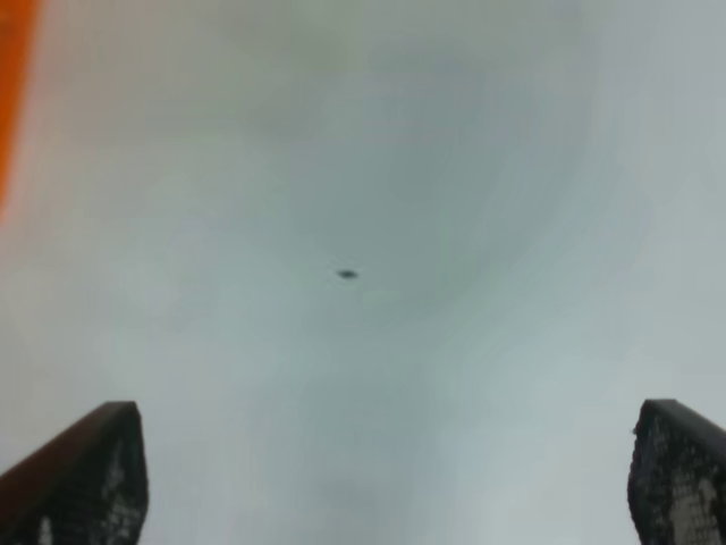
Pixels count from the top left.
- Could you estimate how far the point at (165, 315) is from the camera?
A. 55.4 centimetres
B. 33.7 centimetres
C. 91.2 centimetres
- B
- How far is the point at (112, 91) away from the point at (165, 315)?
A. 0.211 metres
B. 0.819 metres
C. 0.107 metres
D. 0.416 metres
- C
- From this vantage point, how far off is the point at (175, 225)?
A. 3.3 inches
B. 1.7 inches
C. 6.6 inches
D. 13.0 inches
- D
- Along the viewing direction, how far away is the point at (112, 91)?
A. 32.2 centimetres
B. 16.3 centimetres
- A
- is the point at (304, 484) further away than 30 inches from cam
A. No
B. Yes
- A
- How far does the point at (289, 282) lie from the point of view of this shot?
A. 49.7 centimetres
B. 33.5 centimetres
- B
